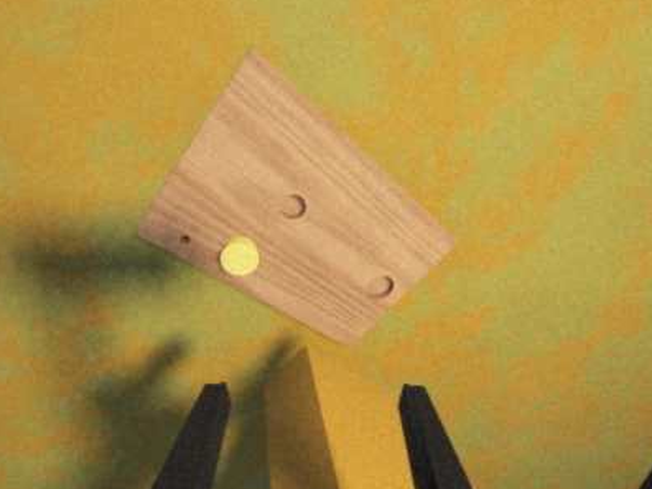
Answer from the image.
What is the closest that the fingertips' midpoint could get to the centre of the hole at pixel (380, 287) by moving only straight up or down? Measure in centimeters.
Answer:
5.9
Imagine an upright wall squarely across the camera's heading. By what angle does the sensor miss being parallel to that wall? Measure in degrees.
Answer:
61
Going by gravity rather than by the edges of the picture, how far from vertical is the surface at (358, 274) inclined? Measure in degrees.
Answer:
90
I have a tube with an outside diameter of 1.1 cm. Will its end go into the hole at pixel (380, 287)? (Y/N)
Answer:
Y
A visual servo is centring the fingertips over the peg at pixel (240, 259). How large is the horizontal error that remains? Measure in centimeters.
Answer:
2.8
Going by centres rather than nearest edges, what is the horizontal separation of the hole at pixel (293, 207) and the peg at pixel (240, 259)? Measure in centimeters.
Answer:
3.6
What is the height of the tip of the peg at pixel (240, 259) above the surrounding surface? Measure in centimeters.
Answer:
0.8
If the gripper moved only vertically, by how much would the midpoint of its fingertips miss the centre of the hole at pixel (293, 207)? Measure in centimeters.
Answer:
3.6
